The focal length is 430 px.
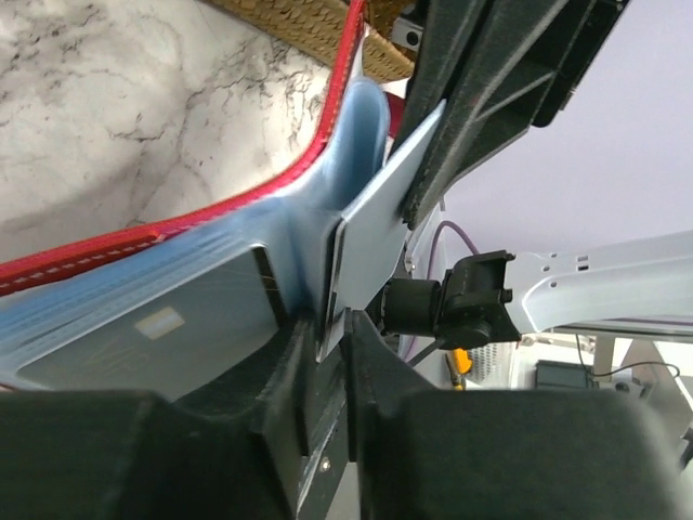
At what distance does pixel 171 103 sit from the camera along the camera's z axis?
21.2 centimetres

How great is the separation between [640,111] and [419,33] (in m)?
0.502

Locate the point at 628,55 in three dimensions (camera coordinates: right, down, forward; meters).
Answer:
(0.338, -0.254, 0.510)

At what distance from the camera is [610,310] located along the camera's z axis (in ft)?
1.140

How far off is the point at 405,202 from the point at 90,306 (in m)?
0.091

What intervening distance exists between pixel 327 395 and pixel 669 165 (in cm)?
53.4

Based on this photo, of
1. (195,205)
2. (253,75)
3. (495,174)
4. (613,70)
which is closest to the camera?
(195,205)

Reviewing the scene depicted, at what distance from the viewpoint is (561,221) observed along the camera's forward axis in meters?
0.657

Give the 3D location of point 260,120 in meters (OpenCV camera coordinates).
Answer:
(-0.059, -0.095, 0.278)

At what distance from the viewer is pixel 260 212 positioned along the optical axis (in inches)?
3.62

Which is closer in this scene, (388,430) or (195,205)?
(388,430)

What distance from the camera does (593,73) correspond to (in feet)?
1.753

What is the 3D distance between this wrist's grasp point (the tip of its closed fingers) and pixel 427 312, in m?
0.299

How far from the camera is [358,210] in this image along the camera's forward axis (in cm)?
9.9

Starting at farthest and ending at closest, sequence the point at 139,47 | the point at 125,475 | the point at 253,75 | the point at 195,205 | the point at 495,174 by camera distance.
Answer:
the point at 495,174 > the point at 253,75 > the point at 195,205 > the point at 139,47 > the point at 125,475

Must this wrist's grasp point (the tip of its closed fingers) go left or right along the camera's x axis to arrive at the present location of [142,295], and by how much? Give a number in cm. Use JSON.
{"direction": "left", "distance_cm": 4.1}

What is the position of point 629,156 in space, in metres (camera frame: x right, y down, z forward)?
(0.378, -0.147, 0.567)

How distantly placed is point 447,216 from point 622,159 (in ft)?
0.872

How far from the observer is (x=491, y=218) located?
0.705 metres

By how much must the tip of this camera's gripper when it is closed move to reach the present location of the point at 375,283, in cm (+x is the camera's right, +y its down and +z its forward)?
(1.6, -1.2, 0.8)

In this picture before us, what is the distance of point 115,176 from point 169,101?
0.051 meters

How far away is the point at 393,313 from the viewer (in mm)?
451

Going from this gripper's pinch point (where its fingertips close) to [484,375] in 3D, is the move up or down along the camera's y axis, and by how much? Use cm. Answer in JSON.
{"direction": "down", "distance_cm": 23.2}

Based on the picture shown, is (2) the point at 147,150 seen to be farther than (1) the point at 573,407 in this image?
Yes

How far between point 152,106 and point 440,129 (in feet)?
0.485

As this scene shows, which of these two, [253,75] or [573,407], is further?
[253,75]

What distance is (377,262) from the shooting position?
142 mm
